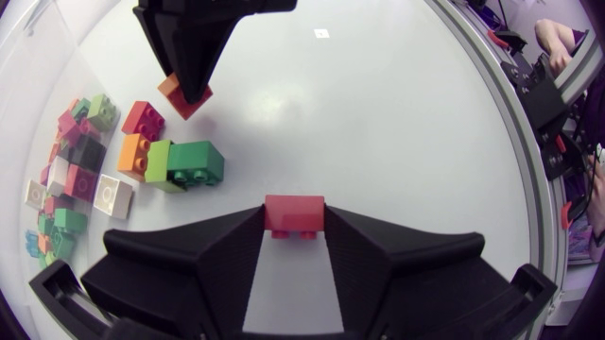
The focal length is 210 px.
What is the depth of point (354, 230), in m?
0.062
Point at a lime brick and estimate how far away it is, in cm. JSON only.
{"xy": [159, 162], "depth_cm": 12.8}
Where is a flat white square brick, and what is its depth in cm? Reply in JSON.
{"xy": [116, 193], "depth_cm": 12.9}
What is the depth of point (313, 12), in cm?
23.7
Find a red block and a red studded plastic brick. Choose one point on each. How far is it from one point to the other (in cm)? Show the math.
Red block: at (143, 119), depth ≈ 15.0 cm
Red studded plastic brick: at (294, 216), depth ≈ 10.4 cm
Gap in the image plane ≈ 14.3 cm
Depth gap = 15.0 - 10.4 = 4.6 cm
Distance = √(gap in the image plane² + depth gap²) = √(14.3² + 4.6²) = 15.0 cm
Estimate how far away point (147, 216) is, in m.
0.144
